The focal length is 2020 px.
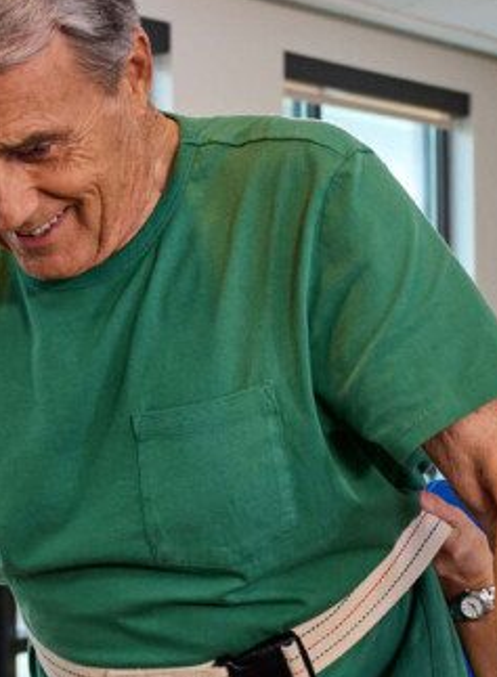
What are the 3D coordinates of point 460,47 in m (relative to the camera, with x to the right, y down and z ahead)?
(0.99, -1.36, 9.47)

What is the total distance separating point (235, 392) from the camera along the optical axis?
1548mm

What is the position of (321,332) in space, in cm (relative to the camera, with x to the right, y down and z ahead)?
(6, 0, 154)

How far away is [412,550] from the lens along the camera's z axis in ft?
5.49

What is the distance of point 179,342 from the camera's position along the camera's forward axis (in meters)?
1.57

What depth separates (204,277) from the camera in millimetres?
1575

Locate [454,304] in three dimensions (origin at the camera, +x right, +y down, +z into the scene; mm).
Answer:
(154, -25, 1522)

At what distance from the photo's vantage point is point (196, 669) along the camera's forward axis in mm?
1577

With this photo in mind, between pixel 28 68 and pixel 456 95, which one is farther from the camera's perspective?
pixel 456 95

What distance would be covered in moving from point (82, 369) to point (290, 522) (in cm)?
20

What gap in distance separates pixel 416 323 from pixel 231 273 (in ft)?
0.50

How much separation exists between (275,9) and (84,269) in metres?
6.72

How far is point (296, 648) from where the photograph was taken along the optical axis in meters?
1.58

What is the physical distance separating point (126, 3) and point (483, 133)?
8.36m

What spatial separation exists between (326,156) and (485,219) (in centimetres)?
828

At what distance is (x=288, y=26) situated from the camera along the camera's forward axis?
8.24 m

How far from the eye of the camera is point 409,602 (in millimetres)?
1707

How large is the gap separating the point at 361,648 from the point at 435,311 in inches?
11.6

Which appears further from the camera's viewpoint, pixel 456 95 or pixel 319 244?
pixel 456 95

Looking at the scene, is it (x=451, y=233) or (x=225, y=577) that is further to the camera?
(x=451, y=233)

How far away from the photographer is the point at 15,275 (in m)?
1.64
